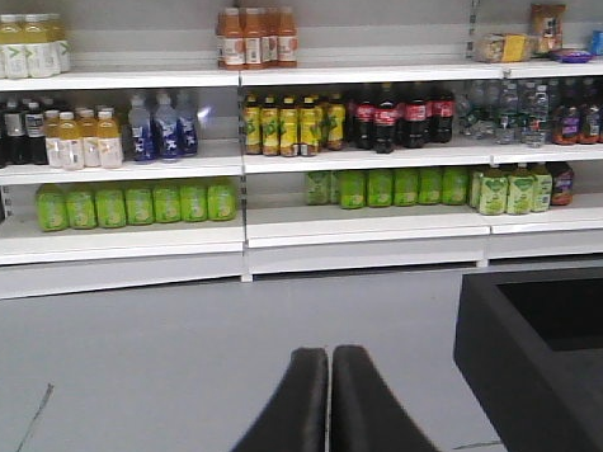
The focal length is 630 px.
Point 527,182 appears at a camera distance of 231.0 cm.
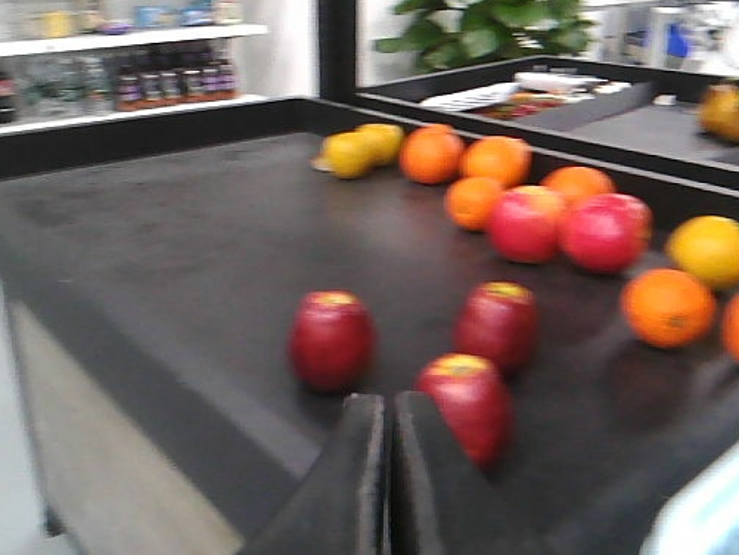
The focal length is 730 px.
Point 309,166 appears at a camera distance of 130.5 cm.
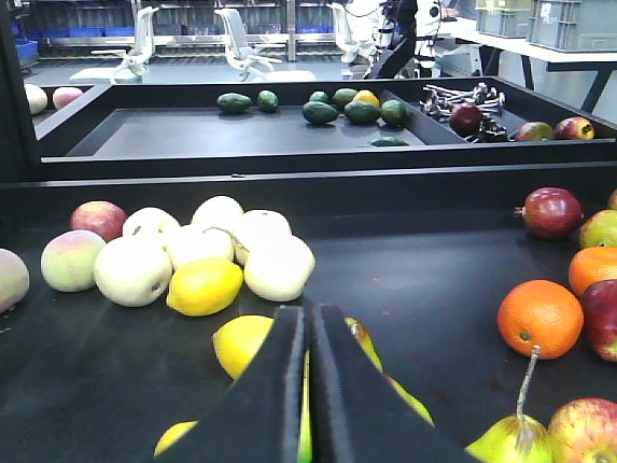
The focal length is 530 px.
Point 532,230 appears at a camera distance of 80.1 cm.
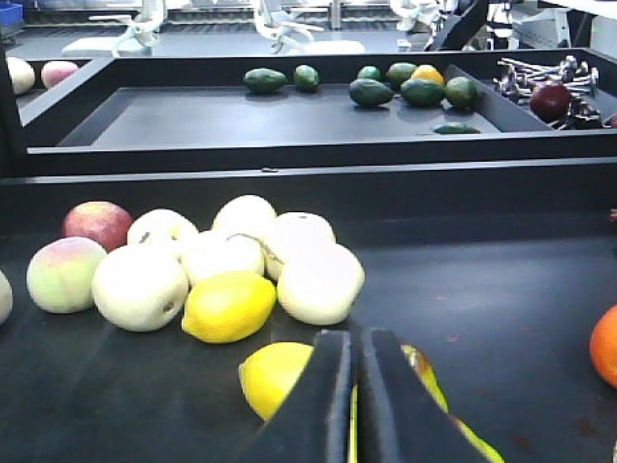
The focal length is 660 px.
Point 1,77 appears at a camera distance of 88.2 cm.
